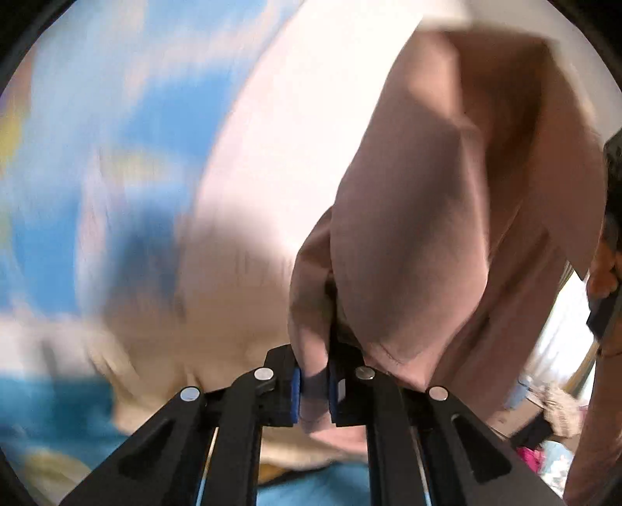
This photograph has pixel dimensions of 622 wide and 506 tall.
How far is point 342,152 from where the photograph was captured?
11.02 inches

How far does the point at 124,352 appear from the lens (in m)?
0.192

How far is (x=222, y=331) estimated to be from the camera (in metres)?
0.269

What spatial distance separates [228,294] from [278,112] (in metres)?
0.208

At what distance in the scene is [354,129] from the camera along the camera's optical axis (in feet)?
0.900

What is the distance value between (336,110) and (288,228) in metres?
0.157

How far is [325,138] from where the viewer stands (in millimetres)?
254

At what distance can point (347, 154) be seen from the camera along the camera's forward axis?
286 mm

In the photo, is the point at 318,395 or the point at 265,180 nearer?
the point at 318,395

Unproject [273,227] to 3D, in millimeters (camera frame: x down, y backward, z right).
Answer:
(-42, -267, -43)

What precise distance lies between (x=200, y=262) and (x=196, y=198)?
7.1 centimetres

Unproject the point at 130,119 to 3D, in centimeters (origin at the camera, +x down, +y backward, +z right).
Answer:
(-11.5, -12.1, -14.3)

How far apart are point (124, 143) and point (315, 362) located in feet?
0.679

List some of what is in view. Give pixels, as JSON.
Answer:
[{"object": "beige-pink garment", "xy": [447, 202]}]

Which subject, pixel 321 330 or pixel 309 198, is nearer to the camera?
pixel 321 330

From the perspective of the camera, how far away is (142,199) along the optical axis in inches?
6.51

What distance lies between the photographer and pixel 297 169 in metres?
0.252

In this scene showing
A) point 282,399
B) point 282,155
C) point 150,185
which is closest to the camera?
point 282,399
